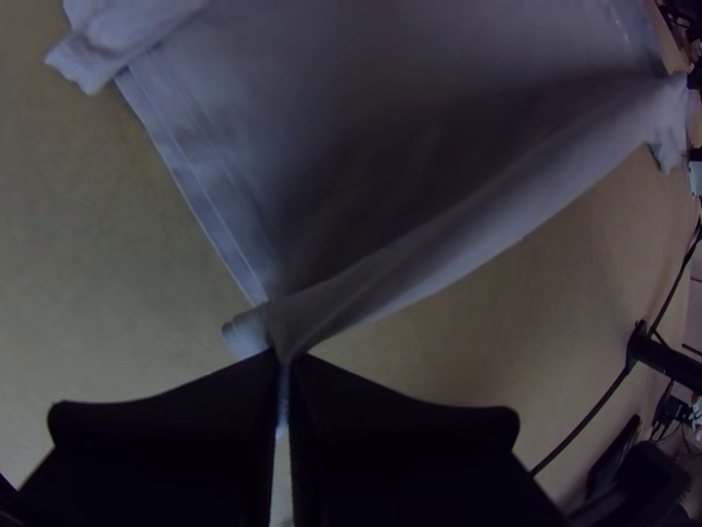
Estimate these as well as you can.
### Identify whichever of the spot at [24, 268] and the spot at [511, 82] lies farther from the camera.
The spot at [511, 82]

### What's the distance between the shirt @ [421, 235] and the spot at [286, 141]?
8.3 centimeters

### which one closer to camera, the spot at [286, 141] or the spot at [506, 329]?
The spot at [286, 141]

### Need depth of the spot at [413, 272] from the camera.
16.6 centimeters

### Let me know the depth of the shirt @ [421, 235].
17.4 centimeters

